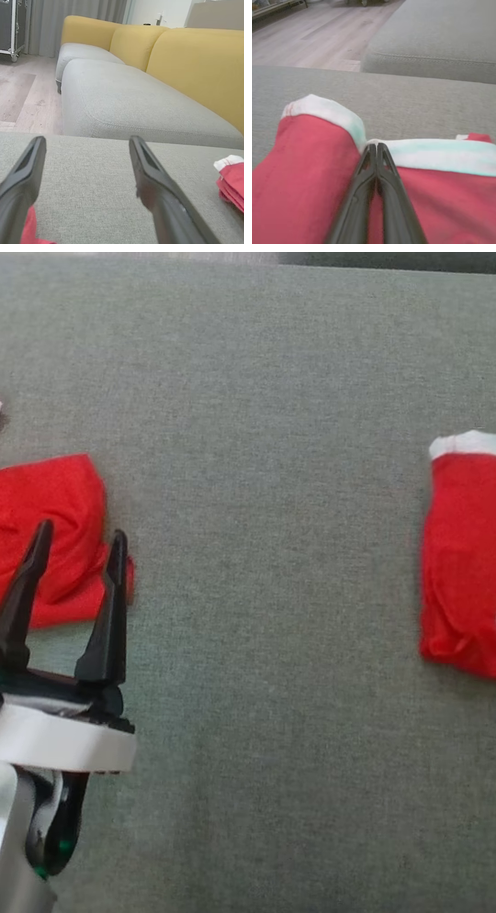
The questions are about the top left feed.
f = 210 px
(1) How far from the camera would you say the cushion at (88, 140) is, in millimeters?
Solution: 403 millimeters
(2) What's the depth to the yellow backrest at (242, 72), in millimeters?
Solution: 880 millimeters
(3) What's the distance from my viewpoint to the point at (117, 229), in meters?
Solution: 0.213 meters
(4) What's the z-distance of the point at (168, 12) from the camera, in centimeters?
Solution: 209.2 centimeters
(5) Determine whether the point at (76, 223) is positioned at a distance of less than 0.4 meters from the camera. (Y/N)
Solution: Y
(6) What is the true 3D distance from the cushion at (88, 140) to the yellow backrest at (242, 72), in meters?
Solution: 0.735 meters
